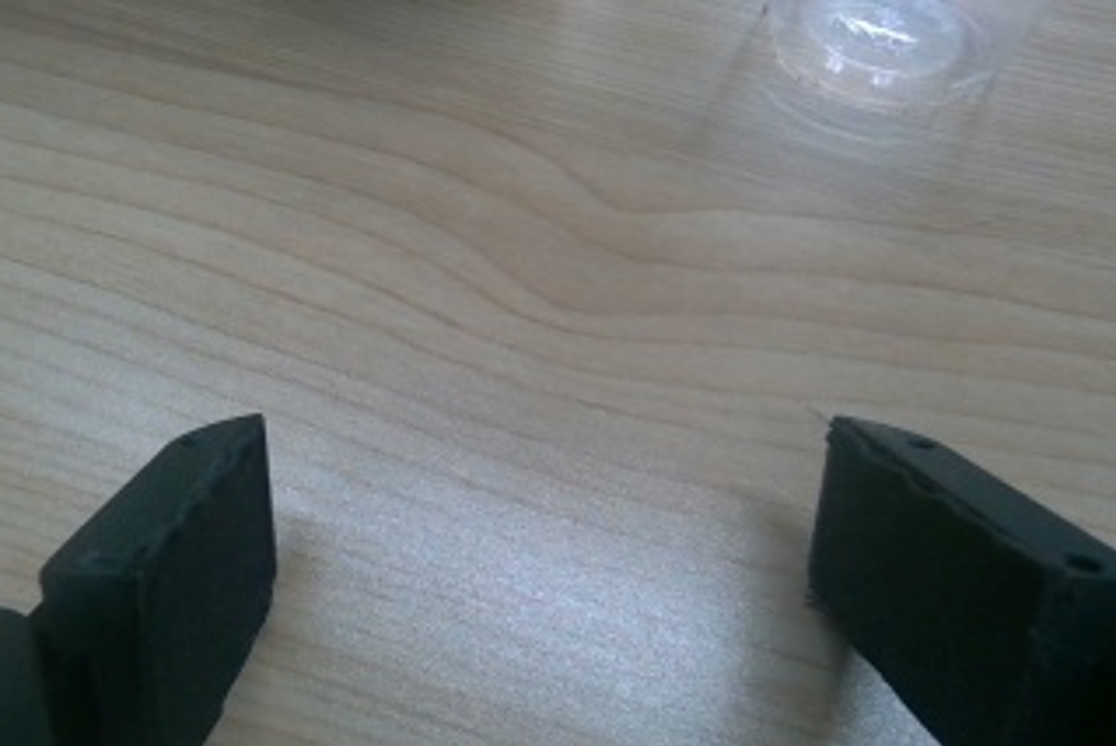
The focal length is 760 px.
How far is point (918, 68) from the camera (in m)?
0.154
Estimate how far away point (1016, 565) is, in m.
0.063
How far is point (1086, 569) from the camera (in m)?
0.061
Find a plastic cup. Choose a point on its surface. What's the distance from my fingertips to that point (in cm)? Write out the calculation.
Where the fingertips would meet: at (538, 463), depth ≈ 11.2 cm
Plastic cup: at (904, 57), depth ≈ 15.6 cm
Forward = object depth - fingertip depth = 15.6 - 11.2 = 4.4 cm
Right of the fingertips ≈ 7.9 cm
Down from the fingertips ≈ -8.1 cm
Total distance = sqrt(forward^2 + right^2 + down^2) = sqrt(4.4^2 + 7.9^2 + (-8.1)^2) = 12.1 cm
